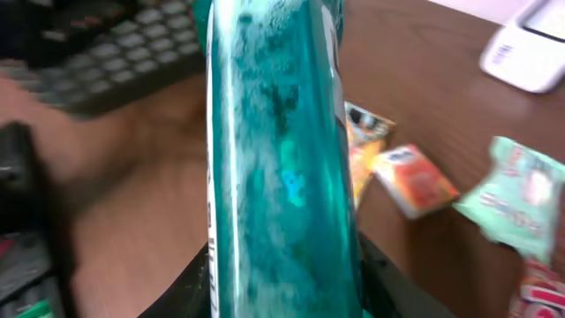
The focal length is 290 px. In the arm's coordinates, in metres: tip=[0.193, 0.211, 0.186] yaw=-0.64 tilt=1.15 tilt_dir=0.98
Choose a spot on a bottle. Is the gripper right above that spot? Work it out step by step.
Bottle: pixel (278, 159)
Going straight down, the gripper lands at: (279, 263)
Error right in the image ~ 0.004 m
Error up in the image ~ 0.007 m
Image right, in the arm's axes = (cos(yaw), sin(yaw)) = (cos(-0.64), sin(-0.64)) = (0.802, -0.597)
Image up, in the arm's axes = (-sin(yaw), cos(yaw)) = (0.597, 0.802)
Move = error right * image right + error up * image up = 0.004 * (0.802, -0.597) + 0.007 * (0.597, 0.802) = (0.007, 0.003) m
Goal = tip + move = (0.193, 0.211) + (0.007, 0.003) = (0.200, 0.214) m
Length of the move = sqrt(0.007**2 + 0.003**2) = 0.008 m
Lined up (within 0.02 m)? 0.008 < 0.02, so yes
